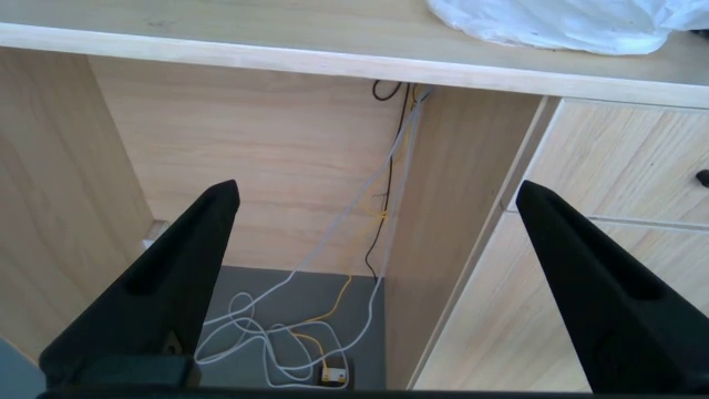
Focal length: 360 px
the surface at (x=67, y=367) depth estimate: 2.5 inches.
closest between the surface at (x=100, y=208) and the surface at (x=27, y=57): The surface at (x=27, y=57).
depth at the surface at (x=505, y=286): 18.9 inches.
deeper object, the surface at (x=122, y=60) vs the surface at (x=284, y=294): The surface at (x=284, y=294).
